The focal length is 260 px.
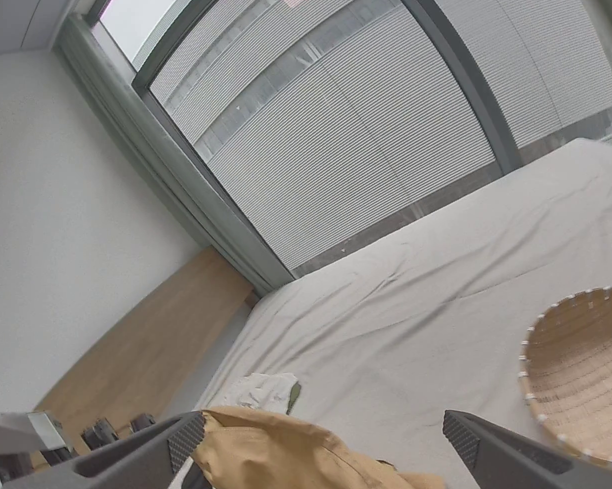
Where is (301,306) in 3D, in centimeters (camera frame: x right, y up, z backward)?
(-2.1, -27.8, -114.1)

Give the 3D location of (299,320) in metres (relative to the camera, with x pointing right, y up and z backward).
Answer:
(-0.027, -0.307, -1.027)

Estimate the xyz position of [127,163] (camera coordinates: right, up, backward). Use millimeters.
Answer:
(-1140, 552, -1482)

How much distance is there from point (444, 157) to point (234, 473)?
4.561 feet

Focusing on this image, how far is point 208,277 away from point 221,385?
0.672 metres

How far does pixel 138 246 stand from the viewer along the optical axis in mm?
1285

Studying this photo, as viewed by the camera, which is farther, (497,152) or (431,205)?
(431,205)

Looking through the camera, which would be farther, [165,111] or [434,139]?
[165,111]

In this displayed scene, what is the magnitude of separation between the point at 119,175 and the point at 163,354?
1100 mm

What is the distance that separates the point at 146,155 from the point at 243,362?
1.293 meters

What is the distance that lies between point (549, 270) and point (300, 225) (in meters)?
1.238

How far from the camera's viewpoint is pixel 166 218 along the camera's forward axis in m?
1.537

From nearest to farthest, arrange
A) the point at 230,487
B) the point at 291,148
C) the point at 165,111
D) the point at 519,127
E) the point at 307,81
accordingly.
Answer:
the point at 230,487 → the point at 519,127 → the point at 307,81 → the point at 291,148 → the point at 165,111

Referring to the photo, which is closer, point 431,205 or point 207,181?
point 431,205

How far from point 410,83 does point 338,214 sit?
752mm

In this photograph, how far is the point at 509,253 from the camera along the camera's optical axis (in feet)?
1.837

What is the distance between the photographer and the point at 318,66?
1.160 metres

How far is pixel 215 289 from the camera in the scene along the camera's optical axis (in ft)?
4.754

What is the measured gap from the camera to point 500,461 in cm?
4.5

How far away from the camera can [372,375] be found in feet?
1.746

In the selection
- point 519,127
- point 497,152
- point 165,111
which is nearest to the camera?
point 519,127

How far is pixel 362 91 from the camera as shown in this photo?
1153mm

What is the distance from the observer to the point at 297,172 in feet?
4.605
